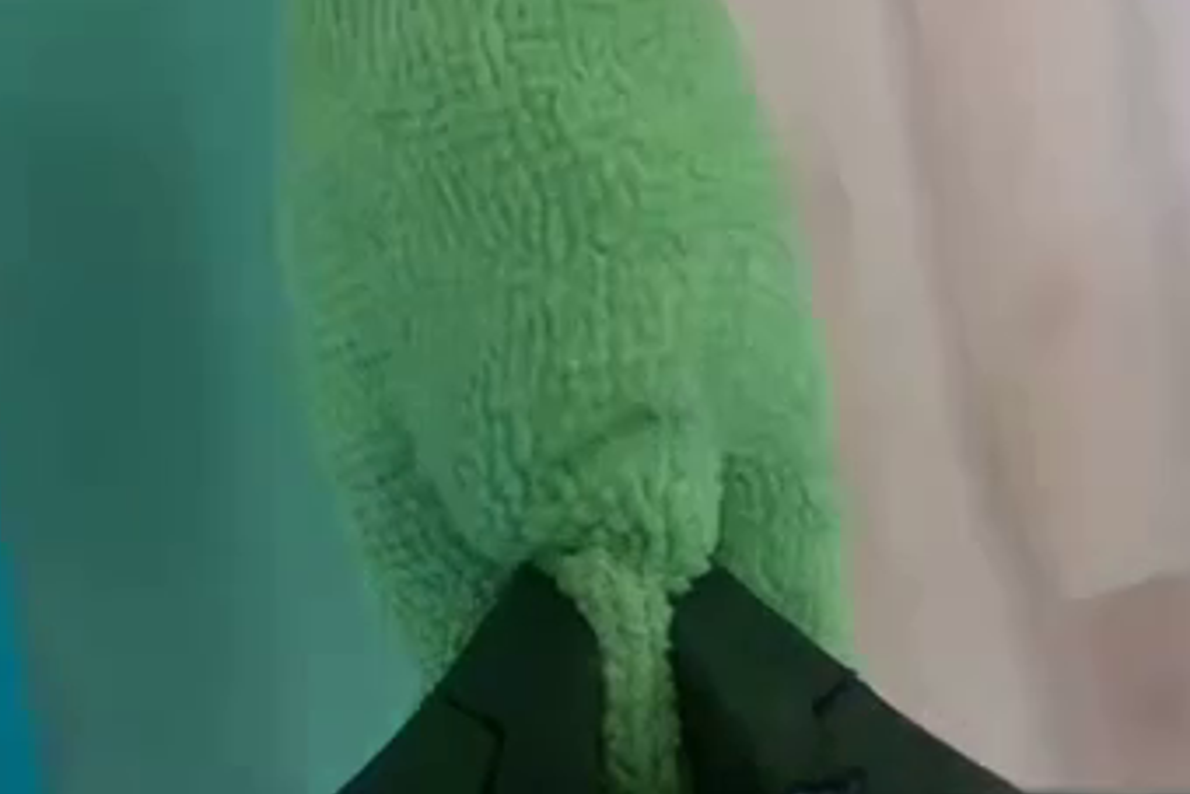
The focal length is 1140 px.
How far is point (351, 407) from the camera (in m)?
0.108
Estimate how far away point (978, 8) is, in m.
0.270
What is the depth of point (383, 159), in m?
0.104
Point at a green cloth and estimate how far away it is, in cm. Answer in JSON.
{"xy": [551, 299], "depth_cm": 9.4}
